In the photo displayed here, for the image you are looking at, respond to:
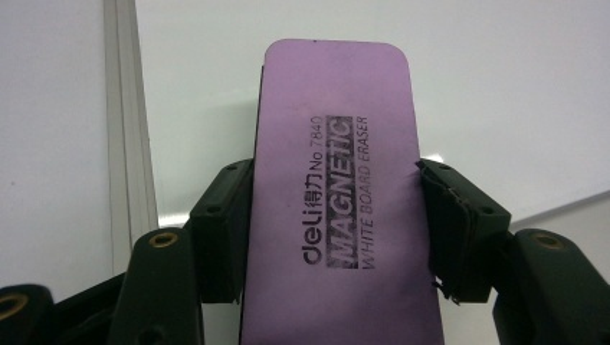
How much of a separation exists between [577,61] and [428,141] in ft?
0.388

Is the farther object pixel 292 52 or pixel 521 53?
pixel 521 53

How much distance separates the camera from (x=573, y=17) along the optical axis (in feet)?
0.667

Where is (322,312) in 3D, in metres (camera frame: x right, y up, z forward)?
(0.004, -0.032, 0.072)

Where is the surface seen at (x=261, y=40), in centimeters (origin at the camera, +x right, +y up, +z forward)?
(-2.6, 7.7, 18.2)

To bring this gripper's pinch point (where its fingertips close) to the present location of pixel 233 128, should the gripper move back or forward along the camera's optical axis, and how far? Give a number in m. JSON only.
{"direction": "forward", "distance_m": 0.041}

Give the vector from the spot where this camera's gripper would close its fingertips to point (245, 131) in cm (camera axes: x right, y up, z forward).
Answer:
(-3.9, 2.8, 4.0)

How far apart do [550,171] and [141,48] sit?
8.84 inches

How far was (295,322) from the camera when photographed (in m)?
0.071

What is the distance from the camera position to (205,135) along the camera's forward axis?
152mm

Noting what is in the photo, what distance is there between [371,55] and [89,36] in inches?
6.93

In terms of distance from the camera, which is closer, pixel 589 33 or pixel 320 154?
pixel 320 154

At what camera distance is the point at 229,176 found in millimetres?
82

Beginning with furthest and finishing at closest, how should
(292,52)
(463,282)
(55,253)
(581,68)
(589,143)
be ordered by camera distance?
(581,68), (589,143), (55,253), (292,52), (463,282)

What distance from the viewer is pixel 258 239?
77 mm

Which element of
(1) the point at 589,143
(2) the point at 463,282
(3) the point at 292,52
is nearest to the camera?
(2) the point at 463,282

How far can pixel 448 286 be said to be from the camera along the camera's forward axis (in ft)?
0.234

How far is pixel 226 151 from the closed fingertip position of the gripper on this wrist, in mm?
61

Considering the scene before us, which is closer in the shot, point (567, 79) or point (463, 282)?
point (463, 282)

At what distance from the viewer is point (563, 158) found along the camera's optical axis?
0.507ft

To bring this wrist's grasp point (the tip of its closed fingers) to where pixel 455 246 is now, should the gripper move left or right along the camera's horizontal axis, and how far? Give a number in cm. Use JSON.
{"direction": "right", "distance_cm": 2.4}

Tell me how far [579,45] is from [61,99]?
11.87 inches

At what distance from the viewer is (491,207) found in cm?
6.5

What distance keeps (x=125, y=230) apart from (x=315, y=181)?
9.6 cm

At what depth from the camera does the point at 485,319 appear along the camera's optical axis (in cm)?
11.9

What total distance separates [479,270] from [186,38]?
186 mm

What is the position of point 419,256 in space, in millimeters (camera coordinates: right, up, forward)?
(29, -21, 78)
